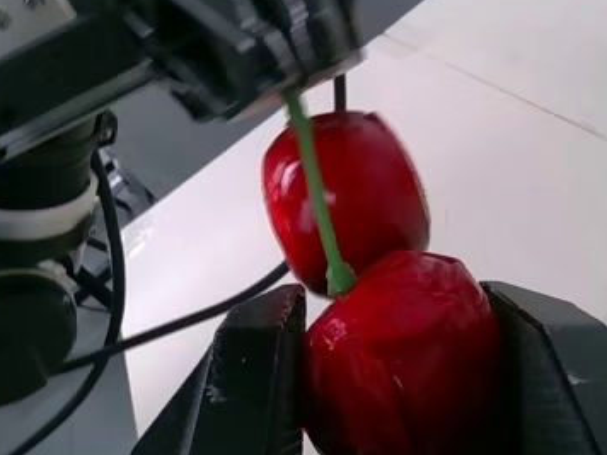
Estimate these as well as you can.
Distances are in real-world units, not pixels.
Let me check the distance from point (299,273) to point (45,271). -> 0.185m.
Compare the depth of point (55,67) and point (393,270); which is closer to the camera? -> Point (393,270).
What's the range from the camera to point (45,271)? -> 0.262m.
When you look at this picture and think about how far things are from the camera, which would you say is nearer, point (299,273) or point (599,341)? -> Point (599,341).
Point (16,309) is how far from point (599,341)? -> 0.229m.
